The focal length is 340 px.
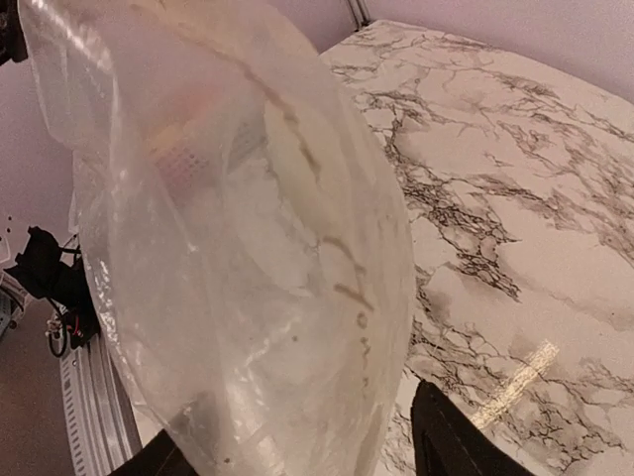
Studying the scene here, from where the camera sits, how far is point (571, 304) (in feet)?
0.70

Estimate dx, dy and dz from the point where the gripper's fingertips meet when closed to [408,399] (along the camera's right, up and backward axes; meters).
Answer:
(0.075, -0.073, -0.140)

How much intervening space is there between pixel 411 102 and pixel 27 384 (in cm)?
79.2

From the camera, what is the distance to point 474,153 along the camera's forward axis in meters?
0.33

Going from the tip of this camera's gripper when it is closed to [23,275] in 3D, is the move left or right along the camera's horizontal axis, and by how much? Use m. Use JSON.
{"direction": "left", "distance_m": 0.410}

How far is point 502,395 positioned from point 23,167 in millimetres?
799

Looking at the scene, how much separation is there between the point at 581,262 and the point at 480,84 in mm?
276

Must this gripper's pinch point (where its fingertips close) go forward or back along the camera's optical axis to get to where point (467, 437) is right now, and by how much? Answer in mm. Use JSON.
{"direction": "back", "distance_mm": 30}

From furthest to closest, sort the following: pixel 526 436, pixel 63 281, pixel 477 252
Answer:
1. pixel 63 281
2. pixel 477 252
3. pixel 526 436

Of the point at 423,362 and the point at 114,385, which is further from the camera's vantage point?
the point at 114,385

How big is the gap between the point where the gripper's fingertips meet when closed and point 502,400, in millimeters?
191

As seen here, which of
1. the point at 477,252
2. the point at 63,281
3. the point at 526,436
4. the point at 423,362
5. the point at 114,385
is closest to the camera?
the point at 526,436

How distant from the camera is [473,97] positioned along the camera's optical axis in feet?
1.25

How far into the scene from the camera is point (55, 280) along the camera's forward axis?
1.364 ft

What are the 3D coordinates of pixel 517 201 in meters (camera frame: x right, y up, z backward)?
(0.198, 0.032, -0.282)

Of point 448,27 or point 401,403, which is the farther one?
point 448,27

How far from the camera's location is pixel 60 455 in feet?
1.05

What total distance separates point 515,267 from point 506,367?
86mm

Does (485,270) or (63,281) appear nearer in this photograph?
(485,270)

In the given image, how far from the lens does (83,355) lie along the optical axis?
16.05 inches

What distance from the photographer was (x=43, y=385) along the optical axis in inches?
16.31

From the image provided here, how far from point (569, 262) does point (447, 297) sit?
11.5 centimetres

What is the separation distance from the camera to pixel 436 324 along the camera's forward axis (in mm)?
257

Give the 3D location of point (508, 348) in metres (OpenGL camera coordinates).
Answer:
(0.153, -0.087, -0.221)

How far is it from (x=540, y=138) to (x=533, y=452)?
12.16 inches

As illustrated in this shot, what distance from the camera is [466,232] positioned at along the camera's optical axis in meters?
0.29

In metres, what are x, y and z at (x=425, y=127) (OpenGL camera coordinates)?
(0.141, 0.130, -0.383)
